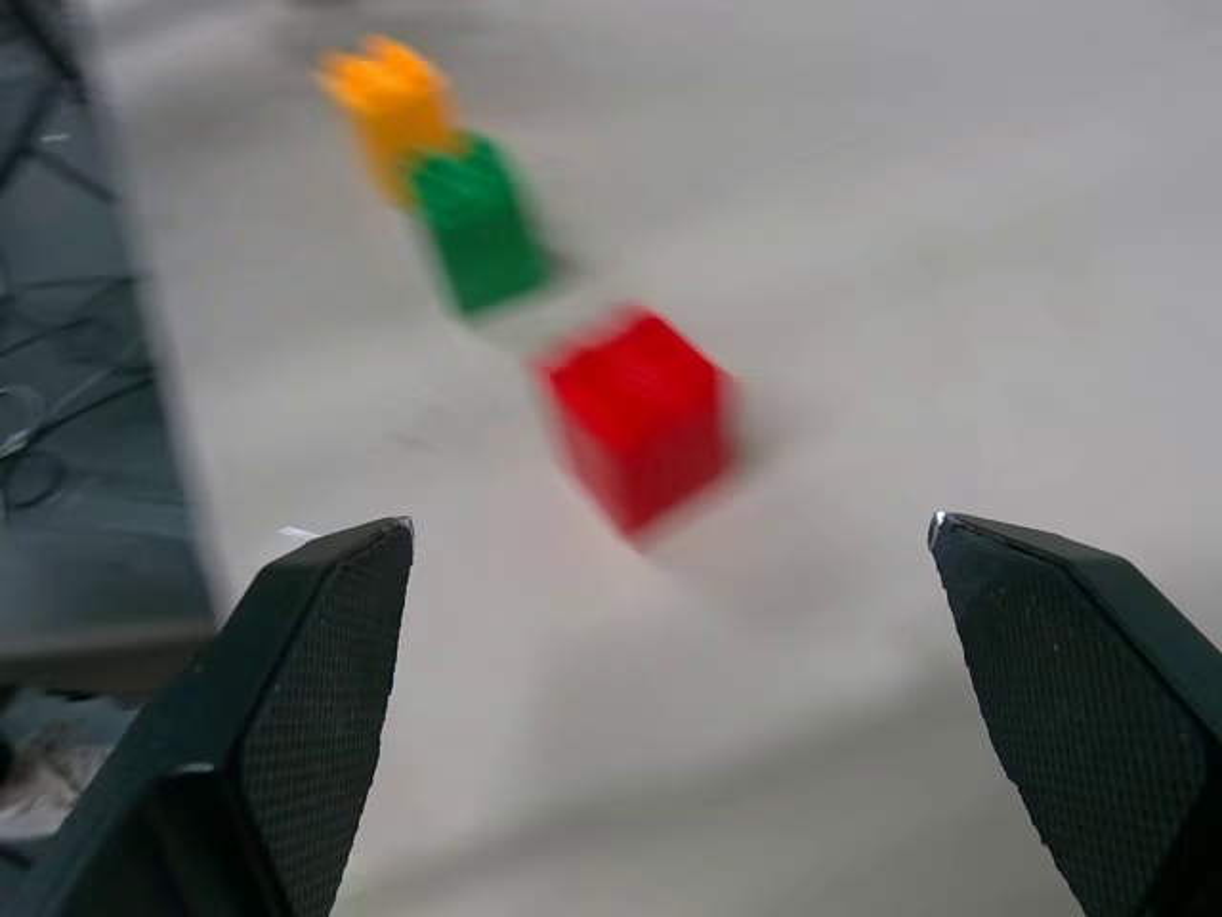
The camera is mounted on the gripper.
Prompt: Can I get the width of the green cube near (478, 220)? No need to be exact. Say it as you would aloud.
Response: Twenty-seven millimetres

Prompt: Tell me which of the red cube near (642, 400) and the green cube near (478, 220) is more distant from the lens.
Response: The green cube

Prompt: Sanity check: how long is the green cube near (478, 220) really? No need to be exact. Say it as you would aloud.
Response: Forty-three millimetres

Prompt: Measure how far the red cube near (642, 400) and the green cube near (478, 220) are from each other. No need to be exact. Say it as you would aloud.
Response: Eighty-seven millimetres

